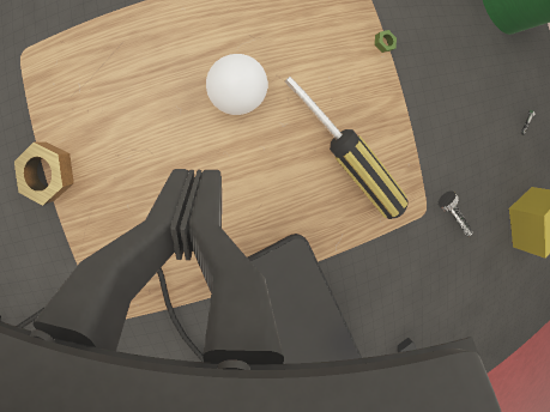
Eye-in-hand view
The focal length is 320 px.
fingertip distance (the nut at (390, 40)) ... 0.209 metres
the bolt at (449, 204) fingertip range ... 0.229 metres
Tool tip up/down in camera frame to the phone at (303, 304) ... Down
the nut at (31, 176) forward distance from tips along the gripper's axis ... 0.072 metres
